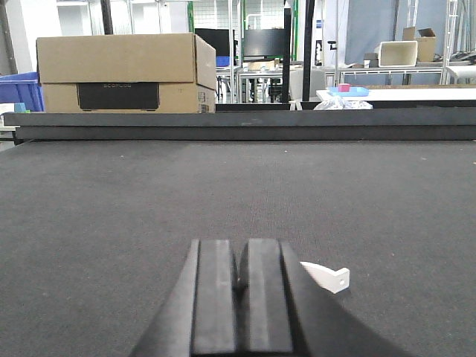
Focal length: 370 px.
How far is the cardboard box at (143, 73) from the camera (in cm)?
106.0
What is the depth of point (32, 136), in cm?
109.5
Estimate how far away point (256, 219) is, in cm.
54.5
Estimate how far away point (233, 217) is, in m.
0.553
